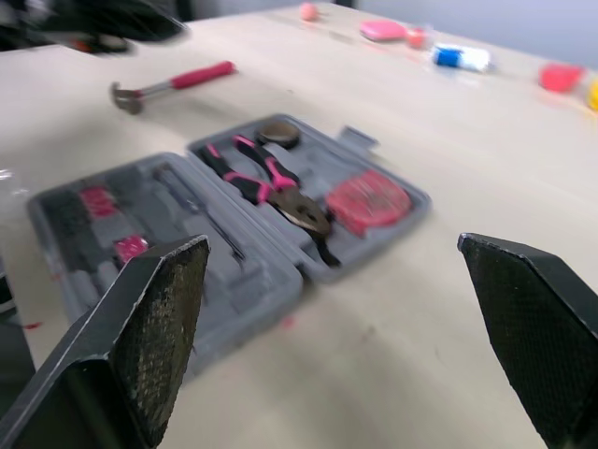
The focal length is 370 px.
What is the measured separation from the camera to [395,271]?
244mm

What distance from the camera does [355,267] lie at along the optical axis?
246mm

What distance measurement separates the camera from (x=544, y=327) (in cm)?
6.7

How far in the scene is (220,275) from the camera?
22.9 centimetres

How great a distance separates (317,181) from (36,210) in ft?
0.698

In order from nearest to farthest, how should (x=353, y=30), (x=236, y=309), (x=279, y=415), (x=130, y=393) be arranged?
(x=130, y=393)
(x=279, y=415)
(x=236, y=309)
(x=353, y=30)

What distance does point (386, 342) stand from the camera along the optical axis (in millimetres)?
209

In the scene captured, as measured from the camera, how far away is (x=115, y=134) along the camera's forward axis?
0.387 metres

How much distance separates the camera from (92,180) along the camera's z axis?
0.295 metres

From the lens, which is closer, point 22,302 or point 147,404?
point 147,404

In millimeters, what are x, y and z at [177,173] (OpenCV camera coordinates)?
(-103, -42, 305)

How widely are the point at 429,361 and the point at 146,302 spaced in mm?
177

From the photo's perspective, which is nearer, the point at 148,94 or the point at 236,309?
the point at 236,309

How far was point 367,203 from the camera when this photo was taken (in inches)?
10.56

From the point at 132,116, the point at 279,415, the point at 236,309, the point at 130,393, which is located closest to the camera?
the point at 130,393

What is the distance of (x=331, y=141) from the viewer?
339 millimetres

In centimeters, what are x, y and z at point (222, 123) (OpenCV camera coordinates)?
(-8.5, -10.8, 39.8)

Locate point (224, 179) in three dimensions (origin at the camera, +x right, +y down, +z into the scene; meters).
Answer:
(-0.062, -0.036, 0.298)

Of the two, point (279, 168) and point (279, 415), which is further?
point (279, 168)

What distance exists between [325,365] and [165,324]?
14.5 cm

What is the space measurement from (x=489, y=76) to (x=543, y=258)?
0.548 m

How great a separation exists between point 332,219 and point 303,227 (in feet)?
0.077

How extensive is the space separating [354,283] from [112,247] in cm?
16.1
